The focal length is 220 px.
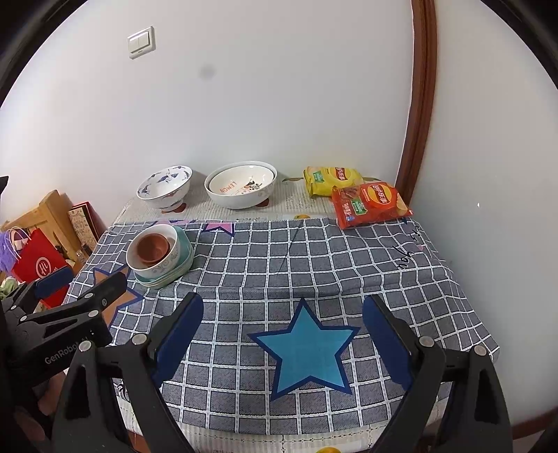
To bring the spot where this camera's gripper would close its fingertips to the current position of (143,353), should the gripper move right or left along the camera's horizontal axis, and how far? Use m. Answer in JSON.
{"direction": "left", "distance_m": 0.057}

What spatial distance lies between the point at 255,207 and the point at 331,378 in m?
0.438

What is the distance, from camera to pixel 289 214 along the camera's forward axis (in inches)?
20.80

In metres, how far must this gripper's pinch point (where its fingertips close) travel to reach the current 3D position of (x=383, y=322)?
0.062

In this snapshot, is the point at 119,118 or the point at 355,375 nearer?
the point at 355,375

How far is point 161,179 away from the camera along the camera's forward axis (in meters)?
0.601

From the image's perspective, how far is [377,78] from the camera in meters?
0.455

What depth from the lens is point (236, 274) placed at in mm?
409

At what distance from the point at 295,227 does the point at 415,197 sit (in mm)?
475

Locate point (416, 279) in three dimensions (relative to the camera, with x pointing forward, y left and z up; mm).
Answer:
(371, -269, -84)

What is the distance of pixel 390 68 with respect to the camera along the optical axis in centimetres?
42.4

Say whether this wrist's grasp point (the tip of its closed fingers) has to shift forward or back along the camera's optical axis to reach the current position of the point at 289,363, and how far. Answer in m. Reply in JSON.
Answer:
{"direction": "forward", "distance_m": 0.153}

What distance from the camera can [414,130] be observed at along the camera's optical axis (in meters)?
0.523

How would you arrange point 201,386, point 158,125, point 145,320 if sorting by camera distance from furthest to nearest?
1. point 158,125
2. point 145,320
3. point 201,386

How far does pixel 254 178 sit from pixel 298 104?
25.7 centimetres

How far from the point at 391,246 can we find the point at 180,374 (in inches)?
19.15

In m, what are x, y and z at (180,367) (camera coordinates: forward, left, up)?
(0.269, 0.164, -0.207)

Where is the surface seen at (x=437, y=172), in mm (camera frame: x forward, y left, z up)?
(501, -463, 195)

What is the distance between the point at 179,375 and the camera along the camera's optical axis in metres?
0.258

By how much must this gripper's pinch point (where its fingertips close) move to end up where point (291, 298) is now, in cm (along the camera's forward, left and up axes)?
(23.3, -1.3, -6.8)

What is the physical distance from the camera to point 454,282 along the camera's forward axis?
0.368 metres

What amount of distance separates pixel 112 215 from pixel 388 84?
1148mm

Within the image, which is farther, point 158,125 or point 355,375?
point 158,125

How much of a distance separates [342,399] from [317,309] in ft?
0.527

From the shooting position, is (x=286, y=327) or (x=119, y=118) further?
(x=119, y=118)

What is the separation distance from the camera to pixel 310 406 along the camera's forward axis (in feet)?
0.759

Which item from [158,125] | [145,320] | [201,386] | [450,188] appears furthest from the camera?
[158,125]
